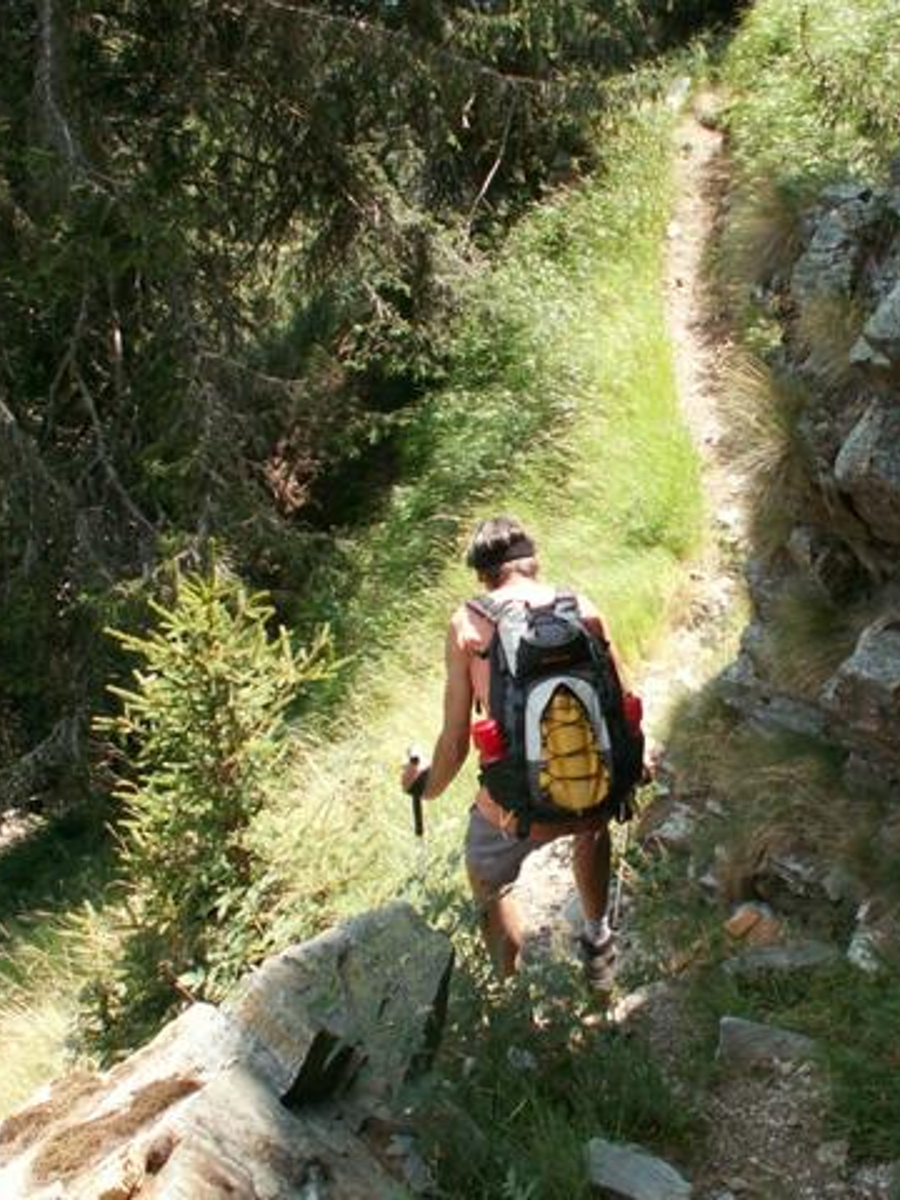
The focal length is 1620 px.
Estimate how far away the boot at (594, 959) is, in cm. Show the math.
Edges: (598, 936), (598, 993)
Physical size ≈ 18.1 cm
Apparent size = 993 − 936 = 57 px
Depth = focal length × physical size ÷ apparent size = 1620 × 18.1 ÷ 57 = 514.4 cm
